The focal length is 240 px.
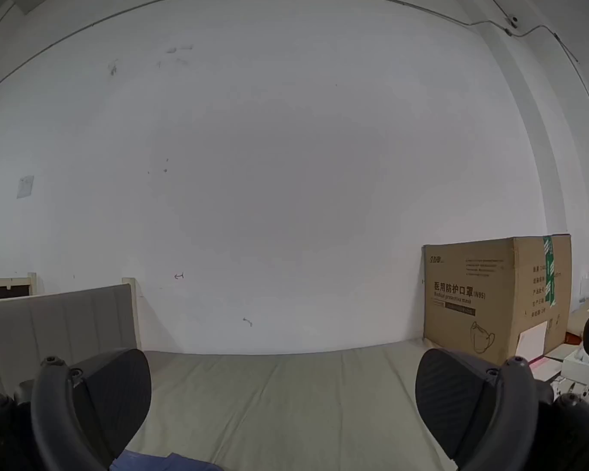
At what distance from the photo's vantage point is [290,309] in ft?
3.695

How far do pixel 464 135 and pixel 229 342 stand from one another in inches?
74.11

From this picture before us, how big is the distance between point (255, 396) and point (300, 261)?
0.638m

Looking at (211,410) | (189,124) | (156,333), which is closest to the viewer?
(211,410)

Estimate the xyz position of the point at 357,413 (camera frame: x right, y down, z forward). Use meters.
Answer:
(0.187, 0.505, 0.566)

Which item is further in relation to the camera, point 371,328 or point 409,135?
point 409,135

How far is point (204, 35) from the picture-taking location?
124.3cm

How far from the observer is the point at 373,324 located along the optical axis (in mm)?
1153

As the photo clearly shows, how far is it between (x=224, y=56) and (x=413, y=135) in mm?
1254

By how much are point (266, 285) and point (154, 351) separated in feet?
2.251

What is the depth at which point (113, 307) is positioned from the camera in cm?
83.3

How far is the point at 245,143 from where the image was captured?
1.184m

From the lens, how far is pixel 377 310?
116.2cm

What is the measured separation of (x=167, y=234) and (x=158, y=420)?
854 millimetres

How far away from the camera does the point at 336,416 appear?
56.2cm

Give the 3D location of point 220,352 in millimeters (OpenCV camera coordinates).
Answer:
(-357, 572, 1074)

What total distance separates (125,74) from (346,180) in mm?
1632

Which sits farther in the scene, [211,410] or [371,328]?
[371,328]

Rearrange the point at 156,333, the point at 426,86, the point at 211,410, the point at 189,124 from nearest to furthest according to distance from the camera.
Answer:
the point at 211,410
the point at 156,333
the point at 189,124
the point at 426,86

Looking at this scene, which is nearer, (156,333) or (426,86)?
(156,333)

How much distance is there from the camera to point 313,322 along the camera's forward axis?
44.44 inches

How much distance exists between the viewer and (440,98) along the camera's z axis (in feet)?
4.292

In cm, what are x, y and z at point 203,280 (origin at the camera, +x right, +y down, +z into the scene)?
(-43.5, 21.6, 110.4)
